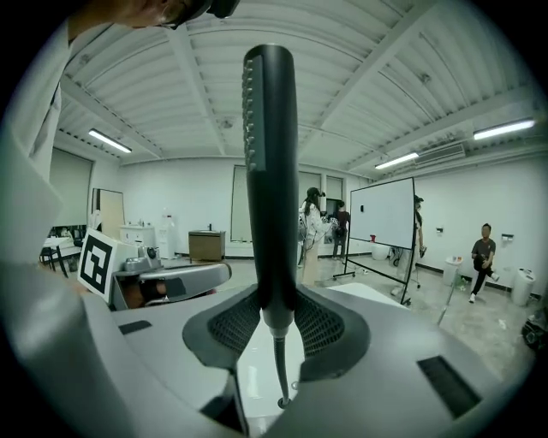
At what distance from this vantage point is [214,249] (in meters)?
3.582

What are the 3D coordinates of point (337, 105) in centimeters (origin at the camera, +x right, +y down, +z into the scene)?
(111.5, -201.2, 174.4)

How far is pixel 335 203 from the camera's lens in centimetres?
484.7

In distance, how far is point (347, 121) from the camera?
90.96 inches

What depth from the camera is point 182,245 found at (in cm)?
394.7

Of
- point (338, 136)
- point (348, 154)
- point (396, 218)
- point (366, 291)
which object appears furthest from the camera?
point (348, 154)

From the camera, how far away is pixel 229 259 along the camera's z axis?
13.476 ft

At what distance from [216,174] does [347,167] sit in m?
4.745

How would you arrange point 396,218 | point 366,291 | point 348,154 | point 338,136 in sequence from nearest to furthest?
1. point 366,291
2. point 396,218
3. point 338,136
4. point 348,154

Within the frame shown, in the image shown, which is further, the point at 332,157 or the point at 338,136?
the point at 332,157

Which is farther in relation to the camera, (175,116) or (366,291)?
(175,116)

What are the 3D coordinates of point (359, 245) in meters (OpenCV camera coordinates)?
(3.401, 1.092, 4.671)

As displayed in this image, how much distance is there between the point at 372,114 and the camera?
1871 mm

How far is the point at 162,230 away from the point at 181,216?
0.788 metres

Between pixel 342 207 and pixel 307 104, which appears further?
pixel 342 207

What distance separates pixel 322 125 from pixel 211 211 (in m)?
4.044

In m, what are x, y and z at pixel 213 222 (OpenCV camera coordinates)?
(-2.077, 0.157, 4.129)

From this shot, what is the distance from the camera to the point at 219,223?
4165 millimetres

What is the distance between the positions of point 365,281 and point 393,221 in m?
1.800

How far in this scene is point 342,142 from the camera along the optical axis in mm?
3104

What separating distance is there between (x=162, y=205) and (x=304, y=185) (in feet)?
17.214

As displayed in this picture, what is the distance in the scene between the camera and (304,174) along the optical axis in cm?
456.9

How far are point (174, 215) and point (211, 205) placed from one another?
1.461 metres
